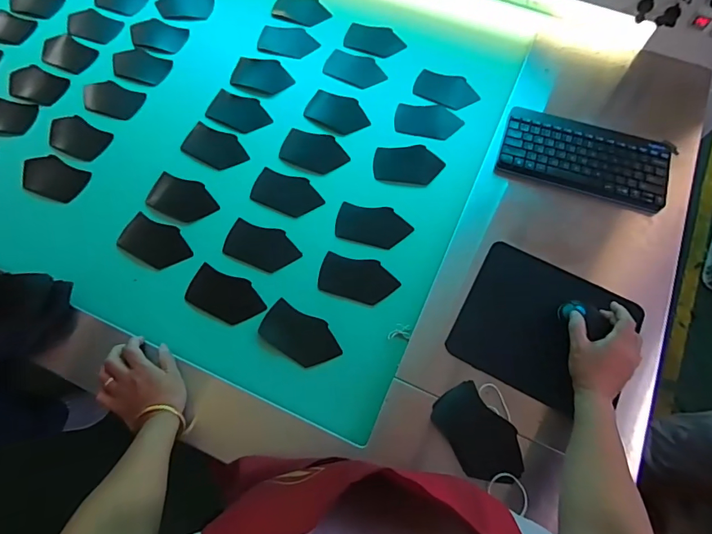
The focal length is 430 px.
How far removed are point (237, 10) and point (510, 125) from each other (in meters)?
0.662

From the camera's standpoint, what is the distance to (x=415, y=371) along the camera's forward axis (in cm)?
63.5

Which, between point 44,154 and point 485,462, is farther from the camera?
point 44,154

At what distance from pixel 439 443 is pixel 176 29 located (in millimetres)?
995

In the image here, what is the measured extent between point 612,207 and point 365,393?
1.698 ft

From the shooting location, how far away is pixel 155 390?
0.591 meters

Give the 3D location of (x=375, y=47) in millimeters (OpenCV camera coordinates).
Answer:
(42, -475, 928)

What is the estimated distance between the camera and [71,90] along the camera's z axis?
2.912 feet

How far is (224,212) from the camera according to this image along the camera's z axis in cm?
76.8

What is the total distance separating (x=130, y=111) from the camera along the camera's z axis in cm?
86.0

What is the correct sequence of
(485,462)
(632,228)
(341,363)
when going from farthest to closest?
(632,228) → (341,363) → (485,462)

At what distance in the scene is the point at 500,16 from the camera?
94.3 cm

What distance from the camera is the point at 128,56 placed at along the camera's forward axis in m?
0.924

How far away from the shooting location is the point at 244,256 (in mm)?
739

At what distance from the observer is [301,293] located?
71.0 cm

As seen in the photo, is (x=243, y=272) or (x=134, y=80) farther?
(x=134, y=80)

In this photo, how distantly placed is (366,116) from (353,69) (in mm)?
134

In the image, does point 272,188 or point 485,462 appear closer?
point 485,462

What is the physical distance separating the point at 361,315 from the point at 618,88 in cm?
74.3

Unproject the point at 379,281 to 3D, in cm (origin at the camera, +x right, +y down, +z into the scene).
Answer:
(4.0, 2.4, 71.9)

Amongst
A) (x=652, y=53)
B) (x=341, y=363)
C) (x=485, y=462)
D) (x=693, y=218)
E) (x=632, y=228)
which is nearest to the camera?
(x=485, y=462)

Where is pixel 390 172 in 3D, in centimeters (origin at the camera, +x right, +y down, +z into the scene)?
(6.5, -17.8, 80.7)

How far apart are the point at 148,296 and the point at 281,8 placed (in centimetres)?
70.9
